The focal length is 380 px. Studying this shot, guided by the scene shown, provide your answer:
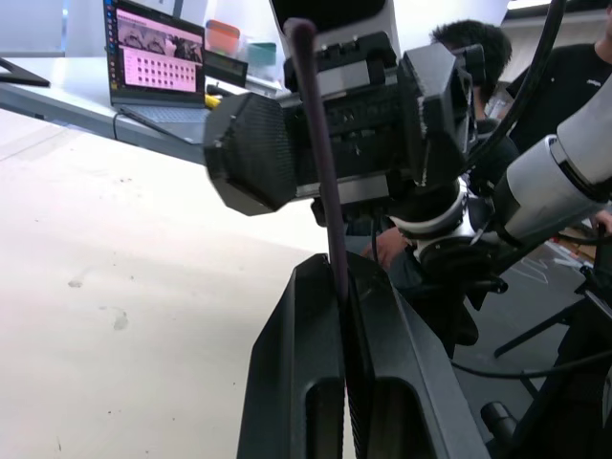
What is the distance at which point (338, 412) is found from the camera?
61 millimetres

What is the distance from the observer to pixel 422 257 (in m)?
0.338

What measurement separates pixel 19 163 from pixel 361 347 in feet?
1.685

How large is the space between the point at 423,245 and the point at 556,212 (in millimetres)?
103

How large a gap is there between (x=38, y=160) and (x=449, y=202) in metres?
0.472

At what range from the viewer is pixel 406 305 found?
69 mm

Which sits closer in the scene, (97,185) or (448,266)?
(448,266)

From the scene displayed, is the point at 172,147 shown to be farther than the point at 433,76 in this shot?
Yes

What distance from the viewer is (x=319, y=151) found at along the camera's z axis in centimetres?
6.7

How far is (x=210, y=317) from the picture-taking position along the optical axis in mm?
304

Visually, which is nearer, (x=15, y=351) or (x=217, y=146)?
(x=217, y=146)

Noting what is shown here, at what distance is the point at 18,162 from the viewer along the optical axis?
1.435 ft

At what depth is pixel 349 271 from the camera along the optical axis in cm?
7.8

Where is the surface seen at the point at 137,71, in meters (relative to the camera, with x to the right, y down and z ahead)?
(-0.391, -0.377, 0.885)

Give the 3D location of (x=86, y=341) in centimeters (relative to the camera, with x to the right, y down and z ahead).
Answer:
(-14.1, 7.3, 24.5)

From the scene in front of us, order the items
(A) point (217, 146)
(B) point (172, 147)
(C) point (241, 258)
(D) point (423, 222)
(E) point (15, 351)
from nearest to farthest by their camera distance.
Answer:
(A) point (217, 146)
(E) point (15, 351)
(D) point (423, 222)
(C) point (241, 258)
(B) point (172, 147)

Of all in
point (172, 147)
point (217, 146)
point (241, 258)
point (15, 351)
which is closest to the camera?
point (217, 146)

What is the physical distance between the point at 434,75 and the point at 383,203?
2.75 inches

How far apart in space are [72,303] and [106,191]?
0.686ft

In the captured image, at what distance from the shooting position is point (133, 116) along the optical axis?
83.6cm

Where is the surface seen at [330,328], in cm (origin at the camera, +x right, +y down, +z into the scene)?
(0.5, 1.7, 6.6)

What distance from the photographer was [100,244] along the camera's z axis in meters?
0.345

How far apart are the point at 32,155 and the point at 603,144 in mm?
574
